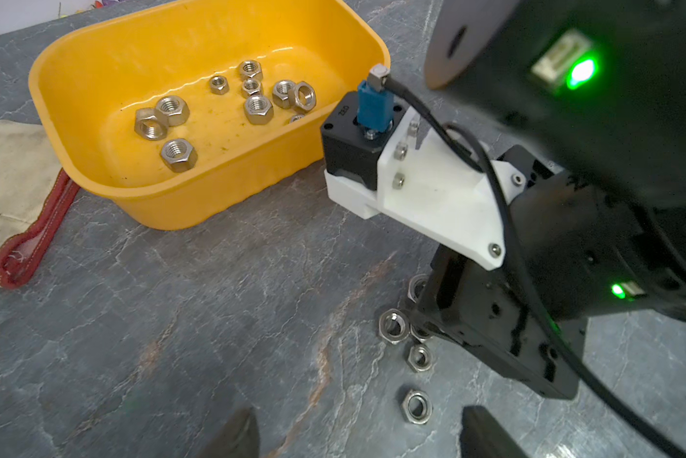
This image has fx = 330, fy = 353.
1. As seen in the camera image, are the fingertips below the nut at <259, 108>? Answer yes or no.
Yes
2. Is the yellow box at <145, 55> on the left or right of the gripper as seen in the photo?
Left
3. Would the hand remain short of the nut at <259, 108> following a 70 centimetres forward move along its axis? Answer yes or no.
No
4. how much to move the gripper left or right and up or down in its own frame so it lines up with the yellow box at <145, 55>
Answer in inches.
Left 7.1 inches; up 3.6 inches
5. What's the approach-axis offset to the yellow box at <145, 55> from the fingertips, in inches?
10.1 inches
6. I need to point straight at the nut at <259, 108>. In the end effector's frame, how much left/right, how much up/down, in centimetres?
Left 9.2 centimetres; up 4.9 centimetres
